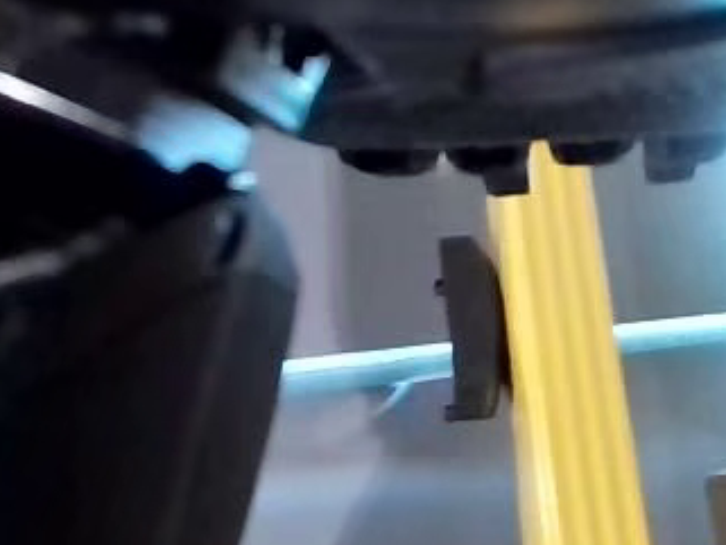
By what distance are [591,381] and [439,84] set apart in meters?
0.262

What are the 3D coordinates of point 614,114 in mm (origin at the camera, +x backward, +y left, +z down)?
(-66, -25, -16)

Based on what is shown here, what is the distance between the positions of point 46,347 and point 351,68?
3.4cm

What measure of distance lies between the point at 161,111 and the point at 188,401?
0.089ft

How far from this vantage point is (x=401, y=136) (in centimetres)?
7.9

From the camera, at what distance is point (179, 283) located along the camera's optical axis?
6.5cm

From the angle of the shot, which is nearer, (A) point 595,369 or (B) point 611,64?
(B) point 611,64

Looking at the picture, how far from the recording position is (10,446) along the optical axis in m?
0.054

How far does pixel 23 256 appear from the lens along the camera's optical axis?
0.183ft

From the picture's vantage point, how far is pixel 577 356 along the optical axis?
303mm

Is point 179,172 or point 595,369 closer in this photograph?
point 179,172

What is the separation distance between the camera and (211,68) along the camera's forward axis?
6.4 centimetres

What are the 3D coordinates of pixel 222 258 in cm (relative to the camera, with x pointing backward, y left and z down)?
(-7.0, 1.4, -0.1)

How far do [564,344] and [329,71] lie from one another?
0.264 metres

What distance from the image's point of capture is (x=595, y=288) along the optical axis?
309 mm

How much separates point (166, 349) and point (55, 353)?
0.011m

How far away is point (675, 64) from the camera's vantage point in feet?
0.178

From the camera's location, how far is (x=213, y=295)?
69 millimetres

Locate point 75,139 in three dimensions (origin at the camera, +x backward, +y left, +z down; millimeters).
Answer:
(-64, 24, -11)

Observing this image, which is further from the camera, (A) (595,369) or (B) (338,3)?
(A) (595,369)

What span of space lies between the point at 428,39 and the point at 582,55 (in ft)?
0.042
